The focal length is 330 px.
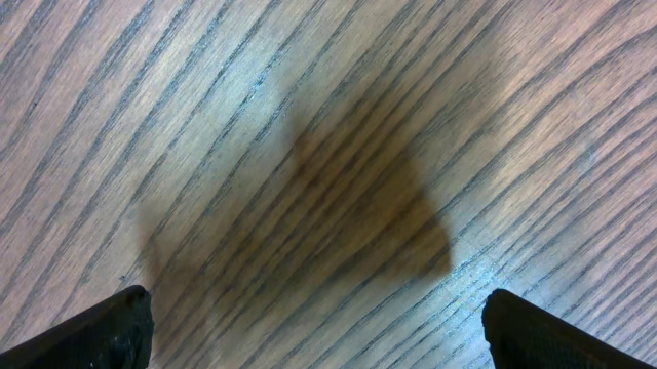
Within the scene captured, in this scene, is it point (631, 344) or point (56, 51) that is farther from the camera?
point (631, 344)

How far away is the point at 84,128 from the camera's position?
98 millimetres

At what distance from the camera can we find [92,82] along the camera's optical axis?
96 mm

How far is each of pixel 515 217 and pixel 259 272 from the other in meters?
0.083

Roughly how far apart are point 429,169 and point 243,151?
5.6 centimetres

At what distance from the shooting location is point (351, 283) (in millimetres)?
108

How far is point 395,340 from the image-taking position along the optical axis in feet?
0.371

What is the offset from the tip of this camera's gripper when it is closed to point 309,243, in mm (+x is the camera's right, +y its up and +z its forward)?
(-5, 16, 10)

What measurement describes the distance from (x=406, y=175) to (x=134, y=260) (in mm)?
90

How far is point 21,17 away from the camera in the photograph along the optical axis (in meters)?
0.092

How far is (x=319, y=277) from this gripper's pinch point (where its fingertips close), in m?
0.013

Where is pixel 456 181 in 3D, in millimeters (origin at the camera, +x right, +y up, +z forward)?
(40, 0, 101)

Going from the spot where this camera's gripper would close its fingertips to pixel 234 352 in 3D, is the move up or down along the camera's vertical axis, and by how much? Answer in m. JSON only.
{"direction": "down", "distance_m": 0.023}

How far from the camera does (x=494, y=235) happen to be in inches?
4.16

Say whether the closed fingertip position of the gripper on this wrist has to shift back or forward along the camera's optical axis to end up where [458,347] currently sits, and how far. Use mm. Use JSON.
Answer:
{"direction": "forward", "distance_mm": 20}

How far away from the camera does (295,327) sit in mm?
111

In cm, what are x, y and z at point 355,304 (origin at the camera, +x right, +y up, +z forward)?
(1.0, -4.0, 10.9)

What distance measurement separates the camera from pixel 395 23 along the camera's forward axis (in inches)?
3.61

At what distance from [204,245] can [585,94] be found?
124mm

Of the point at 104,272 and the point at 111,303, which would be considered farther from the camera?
the point at 104,272

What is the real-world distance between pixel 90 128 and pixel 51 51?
23 millimetres

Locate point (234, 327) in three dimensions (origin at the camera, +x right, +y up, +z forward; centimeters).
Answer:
(-3.1, -4.9, 11.1)

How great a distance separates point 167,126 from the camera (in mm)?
99

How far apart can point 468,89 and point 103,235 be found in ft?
0.395
